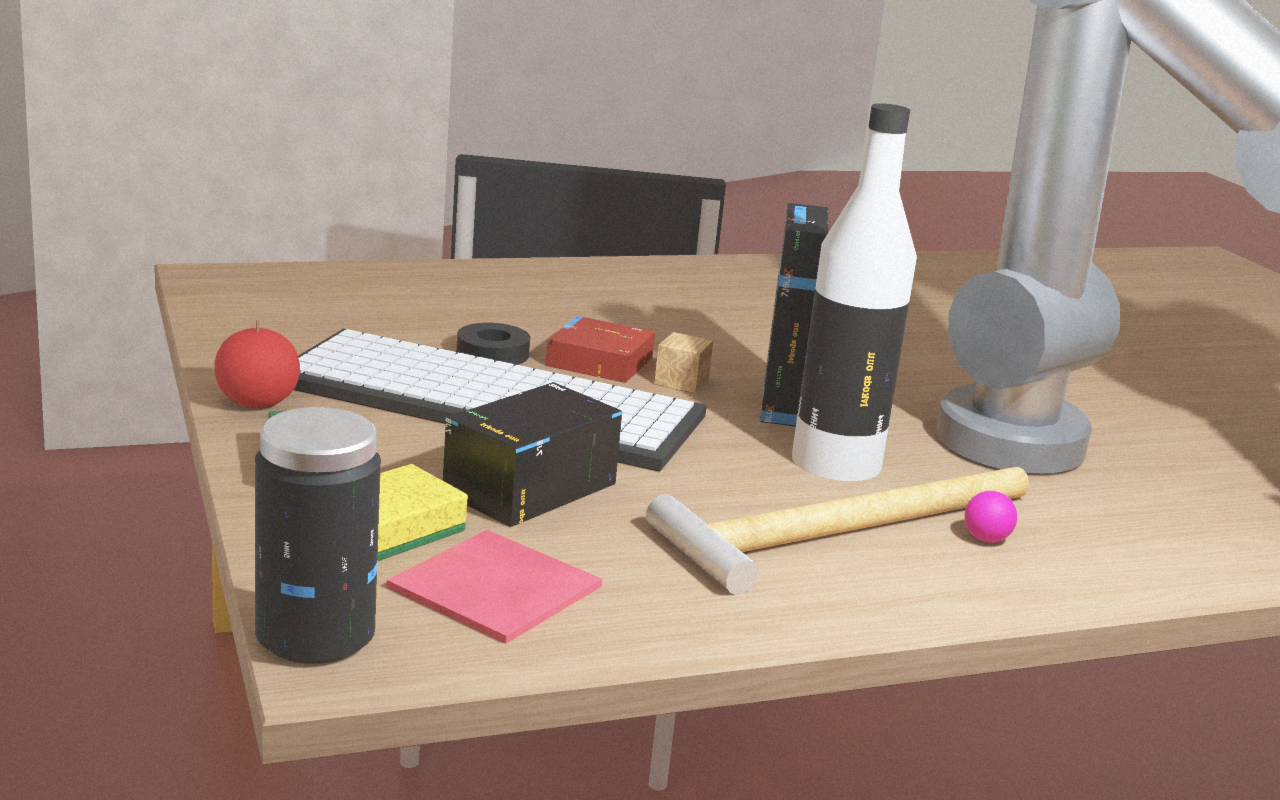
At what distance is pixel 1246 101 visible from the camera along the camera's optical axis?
1.20 m

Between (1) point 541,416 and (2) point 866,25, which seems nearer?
(1) point 541,416

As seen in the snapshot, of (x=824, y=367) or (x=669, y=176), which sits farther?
(x=669, y=176)

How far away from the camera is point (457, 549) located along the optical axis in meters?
1.10

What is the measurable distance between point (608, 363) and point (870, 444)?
0.28 metres

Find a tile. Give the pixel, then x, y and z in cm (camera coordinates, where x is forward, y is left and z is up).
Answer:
(495,585), at (105.9, 9.8, -12.6)

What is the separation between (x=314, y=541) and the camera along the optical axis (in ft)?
3.02

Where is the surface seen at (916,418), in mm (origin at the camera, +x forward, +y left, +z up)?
(1429, -252, -17)

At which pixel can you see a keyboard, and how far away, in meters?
(479,382), 1.369 meters

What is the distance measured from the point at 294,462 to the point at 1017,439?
66.2 cm

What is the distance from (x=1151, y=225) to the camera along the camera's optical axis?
5928mm

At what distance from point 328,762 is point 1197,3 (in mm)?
1701

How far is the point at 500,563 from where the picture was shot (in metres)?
1.09

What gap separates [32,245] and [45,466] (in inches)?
44.28

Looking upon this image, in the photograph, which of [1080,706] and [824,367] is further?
[1080,706]

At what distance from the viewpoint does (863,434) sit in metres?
1.27

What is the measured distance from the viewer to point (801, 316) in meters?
1.34

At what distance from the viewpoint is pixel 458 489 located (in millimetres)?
1181

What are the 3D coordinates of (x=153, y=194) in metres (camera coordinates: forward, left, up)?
(3.130, 0.973, 0.411)
